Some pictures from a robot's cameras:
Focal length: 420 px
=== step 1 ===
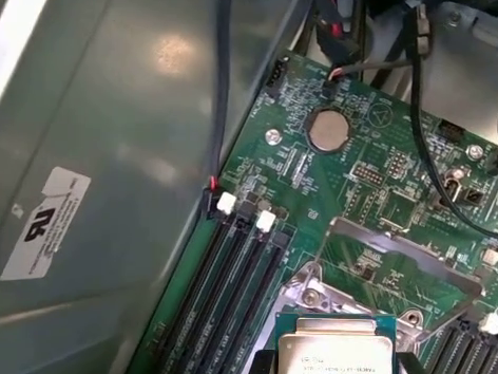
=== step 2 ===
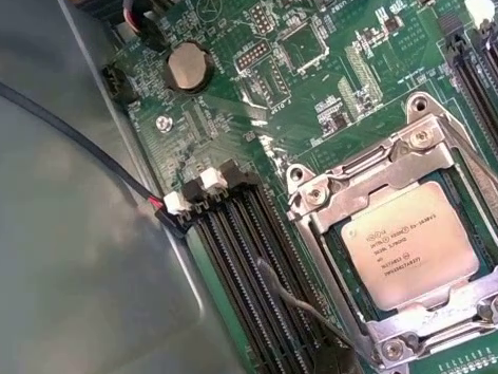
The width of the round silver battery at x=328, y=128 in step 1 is 0.8 inches.
